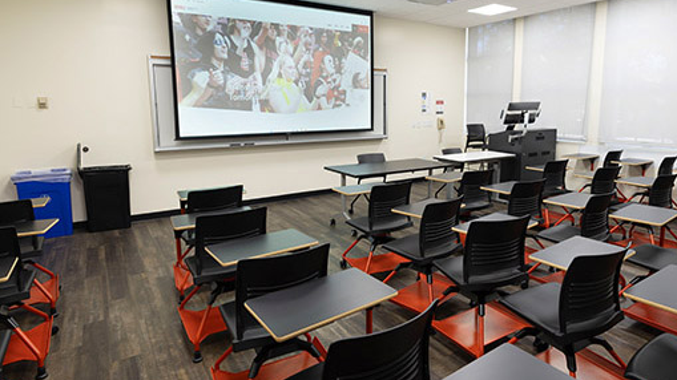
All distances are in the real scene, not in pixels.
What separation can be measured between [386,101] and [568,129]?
10.9ft

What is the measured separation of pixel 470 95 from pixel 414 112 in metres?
1.50

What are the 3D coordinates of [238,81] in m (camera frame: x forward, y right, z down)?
(6.21, -1.44, -1.61)

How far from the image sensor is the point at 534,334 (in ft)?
7.60

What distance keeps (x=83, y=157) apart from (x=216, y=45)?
2.23 metres

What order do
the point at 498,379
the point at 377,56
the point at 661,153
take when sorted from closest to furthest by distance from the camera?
the point at 498,379 → the point at 661,153 → the point at 377,56

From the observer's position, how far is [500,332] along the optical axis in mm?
2776

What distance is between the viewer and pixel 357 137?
7.49m

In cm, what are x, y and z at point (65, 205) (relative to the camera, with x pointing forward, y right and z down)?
(539, -323, 16)

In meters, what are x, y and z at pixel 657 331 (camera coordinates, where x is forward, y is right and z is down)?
(2.73, 2.24, 0.99)

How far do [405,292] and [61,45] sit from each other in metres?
5.10

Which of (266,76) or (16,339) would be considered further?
(266,76)

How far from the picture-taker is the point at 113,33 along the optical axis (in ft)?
18.4

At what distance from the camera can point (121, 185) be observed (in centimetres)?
565

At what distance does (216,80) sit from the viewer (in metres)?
6.07

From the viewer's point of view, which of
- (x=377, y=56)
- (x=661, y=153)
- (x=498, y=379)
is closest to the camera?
(x=498, y=379)

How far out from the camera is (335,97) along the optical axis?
7.09 metres

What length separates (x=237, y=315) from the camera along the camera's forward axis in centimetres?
213

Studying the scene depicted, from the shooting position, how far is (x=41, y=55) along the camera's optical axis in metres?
5.32

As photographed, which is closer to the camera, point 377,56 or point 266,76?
point 266,76

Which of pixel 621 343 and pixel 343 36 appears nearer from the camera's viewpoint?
pixel 621 343

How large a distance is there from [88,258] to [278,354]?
3360 millimetres

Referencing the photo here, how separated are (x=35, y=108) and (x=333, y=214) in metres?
3.89
